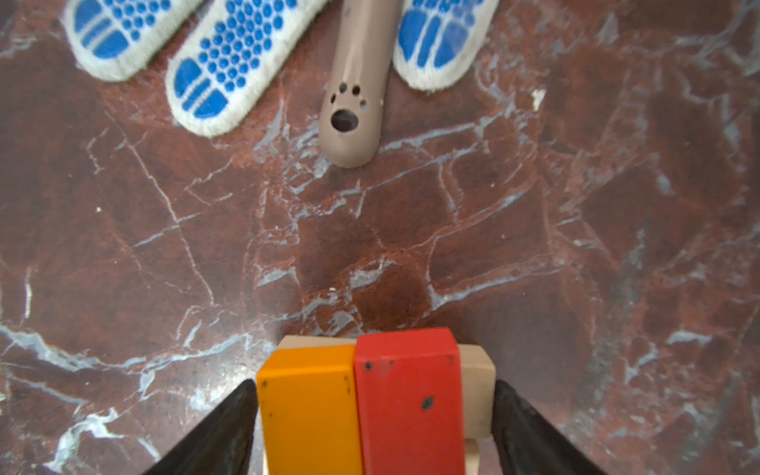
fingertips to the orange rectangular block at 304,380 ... 2.8 cm
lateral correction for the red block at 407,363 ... Right
